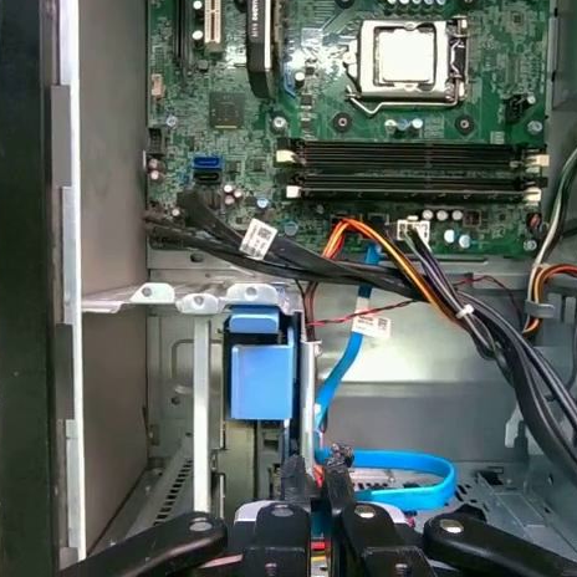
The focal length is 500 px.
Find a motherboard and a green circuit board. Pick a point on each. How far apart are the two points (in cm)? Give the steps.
Motherboard: pixel (313, 103), depth ≈ 30.0 cm
Green circuit board: pixel (205, 111), depth ≈ 30.2 cm
Difference across the image ≈ 6.6 cm
Depth difference = 30.2 - 30.0 = 0.2 cm
Distance = √(difference across the image² + depth difference²) = √(6.6² + 0.2²) = 6.6 cm
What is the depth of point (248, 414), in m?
0.17
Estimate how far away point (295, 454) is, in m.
0.18
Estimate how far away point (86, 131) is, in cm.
22.3
